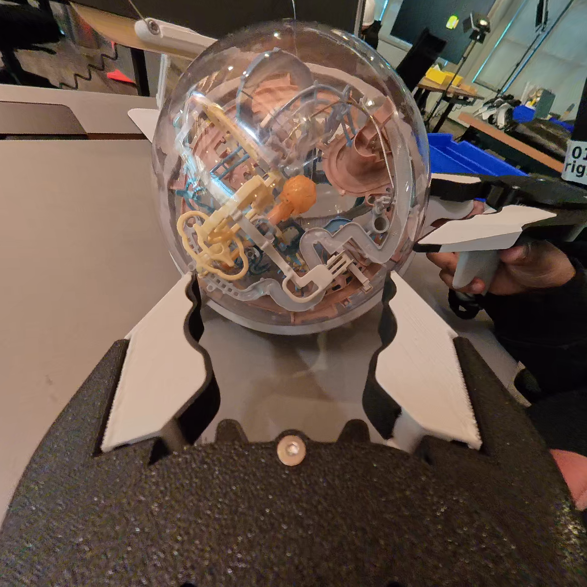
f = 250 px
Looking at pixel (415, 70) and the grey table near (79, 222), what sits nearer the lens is the grey table near (79, 222).
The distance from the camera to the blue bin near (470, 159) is 568 millimetres.
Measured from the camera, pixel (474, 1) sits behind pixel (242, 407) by 3790 millimetres.
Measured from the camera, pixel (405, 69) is 1752 millimetres away.
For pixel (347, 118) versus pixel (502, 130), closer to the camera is pixel (347, 118).
